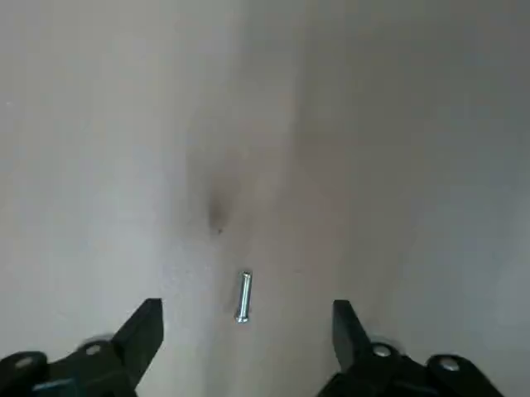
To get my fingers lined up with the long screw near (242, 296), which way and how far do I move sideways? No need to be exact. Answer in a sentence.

The TCP must translate sideways to align with the long screw near (242, 296), by 1 cm left.

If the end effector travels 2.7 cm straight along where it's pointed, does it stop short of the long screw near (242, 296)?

yes

